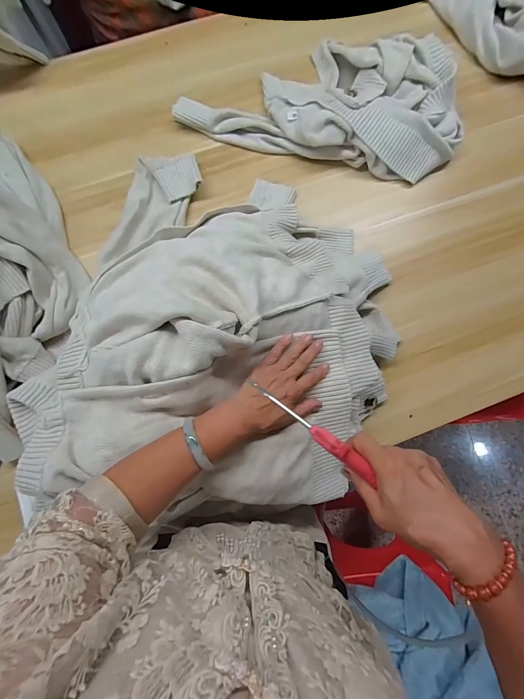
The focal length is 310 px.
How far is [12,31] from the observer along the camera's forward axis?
61.7 cm

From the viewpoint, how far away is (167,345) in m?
0.38

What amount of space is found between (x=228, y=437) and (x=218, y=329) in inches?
5.21

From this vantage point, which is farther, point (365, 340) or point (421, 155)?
point (421, 155)

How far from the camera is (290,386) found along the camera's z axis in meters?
0.42

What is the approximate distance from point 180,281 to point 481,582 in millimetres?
437

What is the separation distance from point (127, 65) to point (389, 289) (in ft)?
2.46

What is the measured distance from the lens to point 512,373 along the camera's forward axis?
580 millimetres

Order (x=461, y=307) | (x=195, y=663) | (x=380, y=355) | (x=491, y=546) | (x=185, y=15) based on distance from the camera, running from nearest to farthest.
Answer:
(x=195, y=663), (x=491, y=546), (x=380, y=355), (x=461, y=307), (x=185, y=15)

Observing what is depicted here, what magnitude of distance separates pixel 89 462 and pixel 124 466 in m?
0.08

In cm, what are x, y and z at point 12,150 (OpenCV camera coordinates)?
(-49.9, -39.9, 61.2)

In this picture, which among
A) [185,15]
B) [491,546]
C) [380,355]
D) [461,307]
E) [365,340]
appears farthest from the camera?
[185,15]

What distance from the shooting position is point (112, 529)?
296 millimetres

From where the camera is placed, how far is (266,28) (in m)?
0.70

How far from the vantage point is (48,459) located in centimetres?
38.2

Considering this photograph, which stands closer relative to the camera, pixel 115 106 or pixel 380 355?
pixel 380 355

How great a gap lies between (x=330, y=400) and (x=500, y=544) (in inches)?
9.38

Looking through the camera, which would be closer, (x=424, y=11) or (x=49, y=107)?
(x=49, y=107)

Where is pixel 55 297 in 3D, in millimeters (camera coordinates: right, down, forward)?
(-372, -94, 552)

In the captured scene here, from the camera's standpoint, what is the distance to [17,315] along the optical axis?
1.737 feet

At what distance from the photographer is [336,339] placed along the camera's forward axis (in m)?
0.48

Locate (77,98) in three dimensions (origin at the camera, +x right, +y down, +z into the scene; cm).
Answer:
(-38.4, -52.3, 63.6)

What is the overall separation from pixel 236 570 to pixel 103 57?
0.98 m
